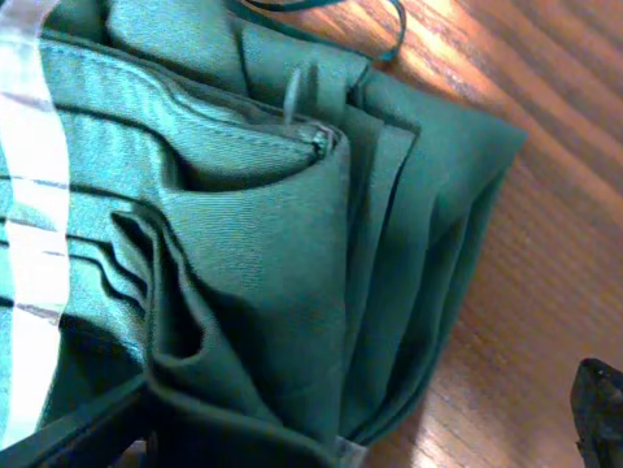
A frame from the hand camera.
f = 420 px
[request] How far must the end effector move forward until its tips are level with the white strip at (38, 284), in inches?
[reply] Close to 0.6 inches.
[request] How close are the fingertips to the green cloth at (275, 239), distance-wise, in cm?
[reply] roughly 3.9 centimetres
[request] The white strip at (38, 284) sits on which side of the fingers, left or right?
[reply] Going by the photo, left.
